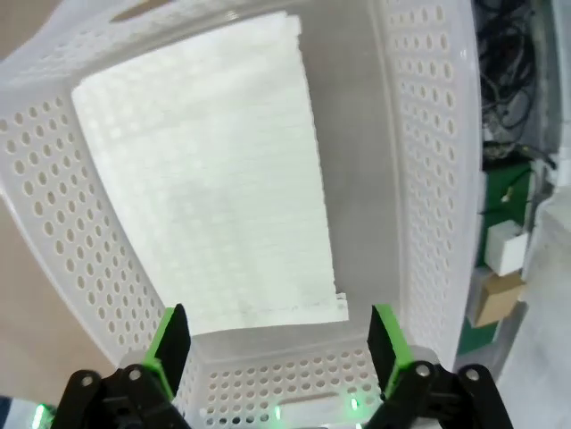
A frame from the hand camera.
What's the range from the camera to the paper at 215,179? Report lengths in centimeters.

19.1

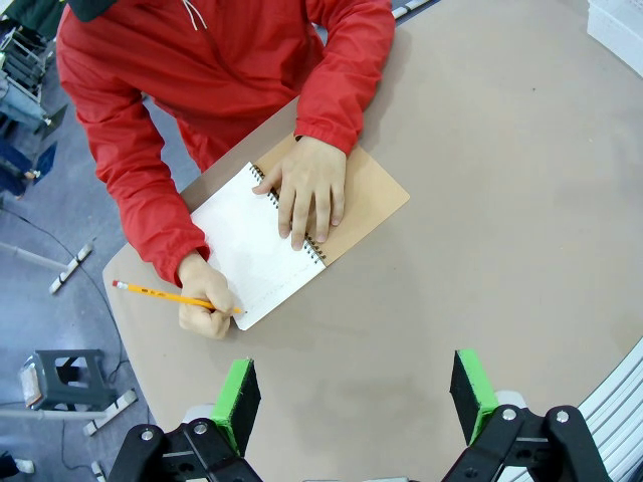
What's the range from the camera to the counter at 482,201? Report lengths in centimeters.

41.8

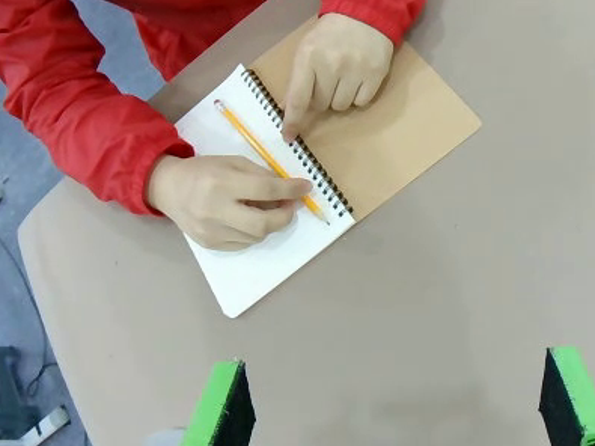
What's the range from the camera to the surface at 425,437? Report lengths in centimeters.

39.5

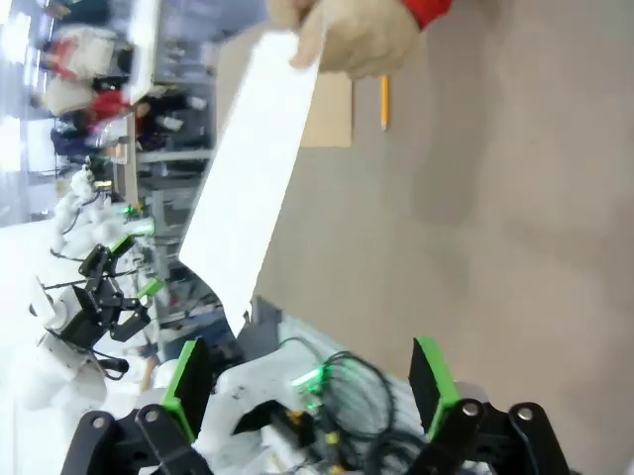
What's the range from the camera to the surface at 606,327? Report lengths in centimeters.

25.4

